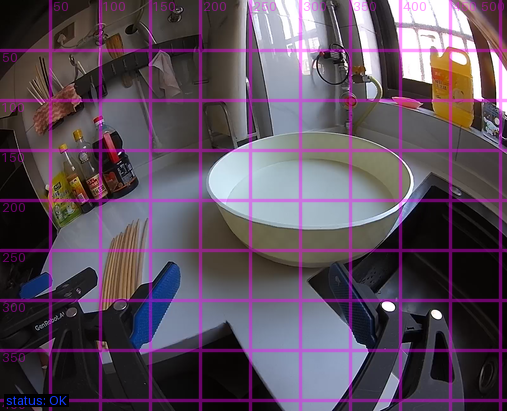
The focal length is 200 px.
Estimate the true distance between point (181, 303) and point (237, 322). Straight line: 73 mm.
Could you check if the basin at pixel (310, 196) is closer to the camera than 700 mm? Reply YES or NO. YES
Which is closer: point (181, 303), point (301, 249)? Going with point (301, 249).
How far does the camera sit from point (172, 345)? Somewhere near 158 mm.
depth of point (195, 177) Somewhere near 478 mm.
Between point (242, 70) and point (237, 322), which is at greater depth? That's point (242, 70).
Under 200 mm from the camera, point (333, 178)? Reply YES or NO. NO
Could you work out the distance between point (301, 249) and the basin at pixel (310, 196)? 127 mm
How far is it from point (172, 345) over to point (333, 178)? Approximately 336 mm.
